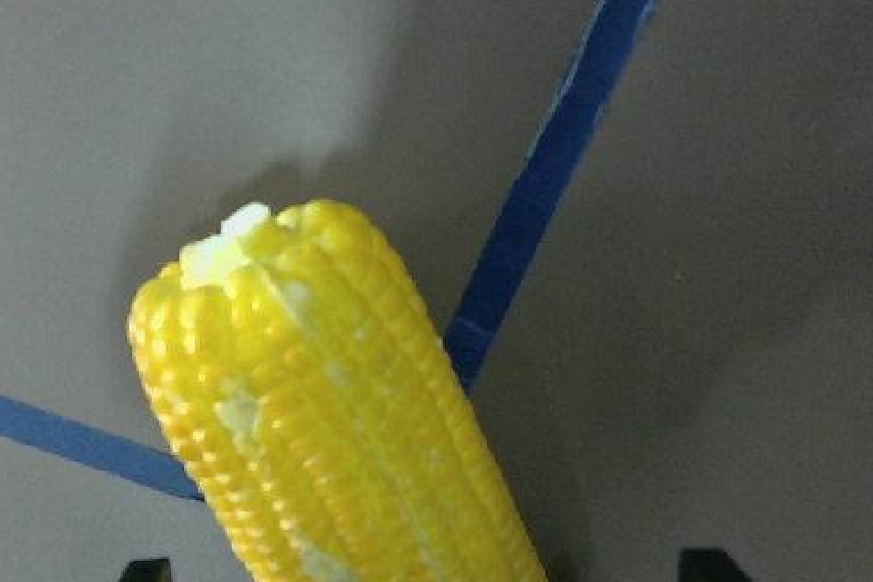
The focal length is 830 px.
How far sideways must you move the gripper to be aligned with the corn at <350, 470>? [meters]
left 0.013 meters
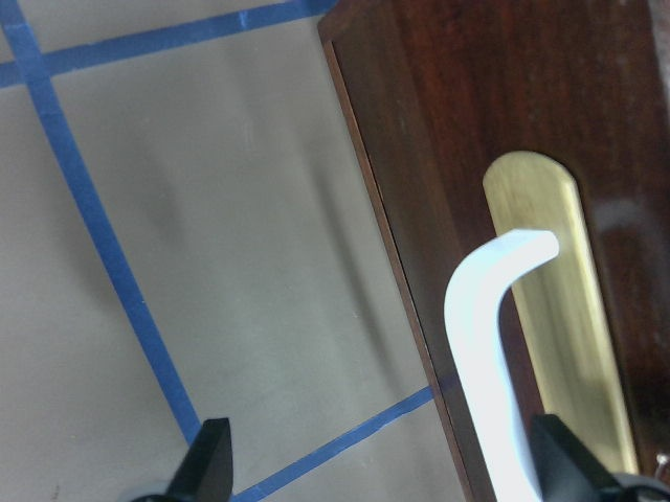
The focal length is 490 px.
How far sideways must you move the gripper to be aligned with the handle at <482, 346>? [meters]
right 0.029 meters
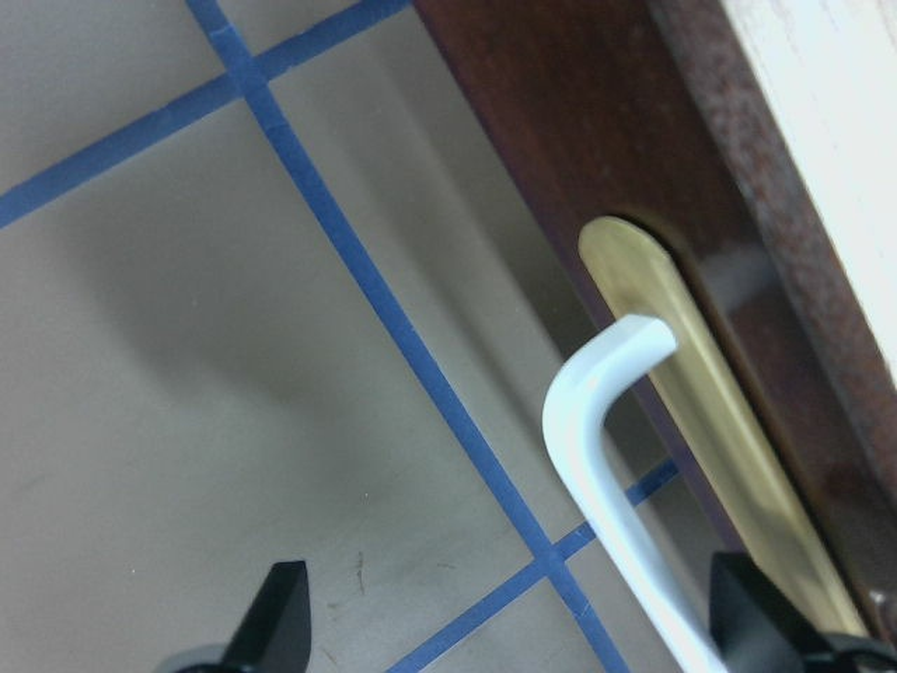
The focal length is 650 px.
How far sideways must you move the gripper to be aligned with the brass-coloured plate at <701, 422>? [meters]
right 0.048 meters
